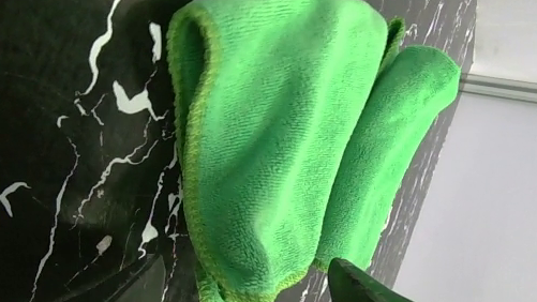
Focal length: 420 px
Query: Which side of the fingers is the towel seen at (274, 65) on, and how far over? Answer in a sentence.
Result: For the fingers to line up with the towel seen at (274, 65), the hand should shift 1.1 cm right.
